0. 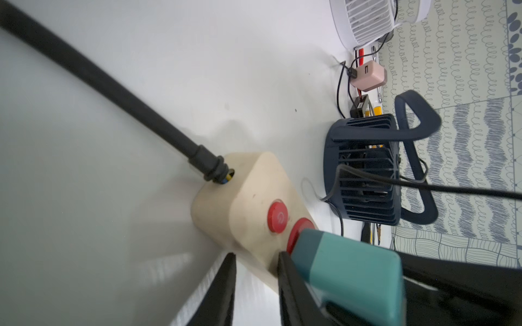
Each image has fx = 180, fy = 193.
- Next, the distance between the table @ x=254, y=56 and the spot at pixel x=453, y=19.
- The distance from the table @ x=254, y=56 to the spot at pixel x=453, y=19 is 70.5 cm.
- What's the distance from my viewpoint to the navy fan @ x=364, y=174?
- From the lens, the navy fan @ x=364, y=174 is about 19.3 cm away.
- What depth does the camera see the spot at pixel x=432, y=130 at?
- The estimated depth of the spot at pixel x=432, y=130 from the camera is 15.4 cm.
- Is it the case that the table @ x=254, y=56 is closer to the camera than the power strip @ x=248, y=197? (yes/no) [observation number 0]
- No
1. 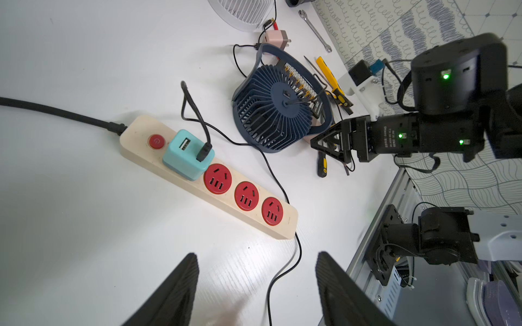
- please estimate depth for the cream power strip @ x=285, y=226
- The camera depth at the cream power strip @ x=285, y=226 is 26.5 cm.
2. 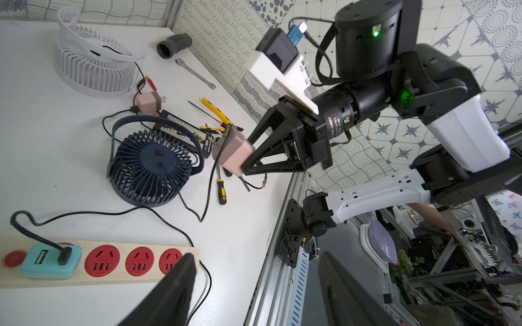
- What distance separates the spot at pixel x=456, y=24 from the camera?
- Relative to the camera, the spot at pixel x=456, y=24 sits at a depth of 44.8 cm.
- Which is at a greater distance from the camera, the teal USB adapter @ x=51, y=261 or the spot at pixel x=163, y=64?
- Checking the teal USB adapter @ x=51, y=261 against the spot at pixel x=163, y=64, the farther from the camera turns out to be the spot at pixel x=163, y=64.
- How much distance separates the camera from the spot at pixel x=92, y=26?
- The z-distance from the camera to the spot at pixel x=92, y=26 is 47.6 cm.
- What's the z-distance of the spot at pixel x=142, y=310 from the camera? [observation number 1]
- The distance between the lens and the spot at pixel x=142, y=310 is 6.1 cm.
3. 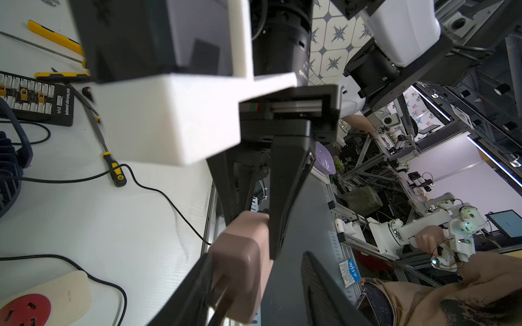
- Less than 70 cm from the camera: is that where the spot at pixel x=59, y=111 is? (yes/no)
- Yes
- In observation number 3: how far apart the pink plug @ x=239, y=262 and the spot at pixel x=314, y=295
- The spot at pixel x=314, y=295 lies at a distance from the pink plug @ x=239, y=262 of about 3.5 cm.
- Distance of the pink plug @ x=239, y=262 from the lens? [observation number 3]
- The z-distance from the camera to the pink plug @ x=239, y=262 is 8.8 cm.
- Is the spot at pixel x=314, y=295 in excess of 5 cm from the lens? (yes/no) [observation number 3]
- Yes
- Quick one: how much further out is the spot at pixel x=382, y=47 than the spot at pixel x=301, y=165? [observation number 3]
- From the camera, the spot at pixel x=382, y=47 is more distant than the spot at pixel x=301, y=165 by 9.6 cm.
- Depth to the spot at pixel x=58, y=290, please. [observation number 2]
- The camera depth at the spot at pixel x=58, y=290 is 23.1 cm.
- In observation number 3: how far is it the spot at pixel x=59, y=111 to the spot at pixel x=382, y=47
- Taking depth into account, the spot at pixel x=59, y=111 and the spot at pixel x=382, y=47 are 46.2 cm apart.
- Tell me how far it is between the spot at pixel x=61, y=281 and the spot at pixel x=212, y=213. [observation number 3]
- A straight line from the spot at pixel x=61, y=281 to the spot at pixel x=212, y=213 would be 22.7 cm long.
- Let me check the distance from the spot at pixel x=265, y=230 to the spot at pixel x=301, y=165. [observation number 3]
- Taking depth into account, the spot at pixel x=265, y=230 and the spot at pixel x=301, y=165 are 4.4 cm apart.
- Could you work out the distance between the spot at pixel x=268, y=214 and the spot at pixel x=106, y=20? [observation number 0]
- The Euclidean distance from the spot at pixel x=268, y=214 to the spot at pixel x=106, y=20 measures 9.8 cm.
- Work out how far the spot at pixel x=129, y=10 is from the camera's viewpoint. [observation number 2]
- The camera depth at the spot at pixel x=129, y=10 is 56.0 cm.
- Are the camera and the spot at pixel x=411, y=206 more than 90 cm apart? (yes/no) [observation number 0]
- No
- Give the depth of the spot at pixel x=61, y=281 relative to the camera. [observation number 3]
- The spot at pixel x=61, y=281 lies at roughly 19.9 cm from the camera.
